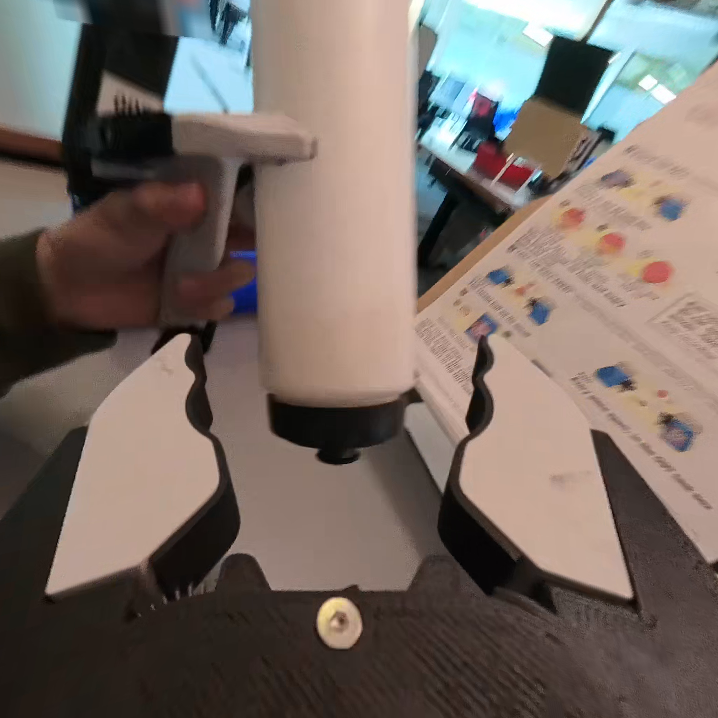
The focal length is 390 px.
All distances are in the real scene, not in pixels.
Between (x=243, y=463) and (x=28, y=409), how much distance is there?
0.19m

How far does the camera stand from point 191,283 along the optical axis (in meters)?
0.19

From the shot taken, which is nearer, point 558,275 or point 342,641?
point 342,641

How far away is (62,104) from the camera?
0.65 meters

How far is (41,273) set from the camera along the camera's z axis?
188 mm

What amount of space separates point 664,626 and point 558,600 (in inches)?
0.53

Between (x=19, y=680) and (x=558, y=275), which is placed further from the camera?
(x=558, y=275)

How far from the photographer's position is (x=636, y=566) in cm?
6.3

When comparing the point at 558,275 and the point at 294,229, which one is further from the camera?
the point at 558,275

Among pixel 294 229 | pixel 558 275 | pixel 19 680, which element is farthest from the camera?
pixel 558 275

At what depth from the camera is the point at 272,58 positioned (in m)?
0.14

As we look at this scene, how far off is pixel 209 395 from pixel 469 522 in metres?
0.38

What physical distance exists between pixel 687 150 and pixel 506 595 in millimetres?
426

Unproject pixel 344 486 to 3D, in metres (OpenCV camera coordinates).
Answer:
(-0.017, 0.127, 0.388)

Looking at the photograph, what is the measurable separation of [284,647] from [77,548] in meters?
0.04

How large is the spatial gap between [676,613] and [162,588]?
7.7cm

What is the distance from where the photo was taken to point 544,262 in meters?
0.36

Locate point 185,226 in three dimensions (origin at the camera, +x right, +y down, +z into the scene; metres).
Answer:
(-0.073, -0.055, 0.156)

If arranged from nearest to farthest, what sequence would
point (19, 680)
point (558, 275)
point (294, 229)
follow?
point (19, 680) < point (294, 229) < point (558, 275)

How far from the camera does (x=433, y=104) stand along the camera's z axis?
4952 mm

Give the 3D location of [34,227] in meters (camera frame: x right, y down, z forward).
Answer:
(-0.418, -0.169, 0.467)

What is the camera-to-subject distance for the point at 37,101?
62.5cm

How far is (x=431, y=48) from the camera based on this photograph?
2667 millimetres
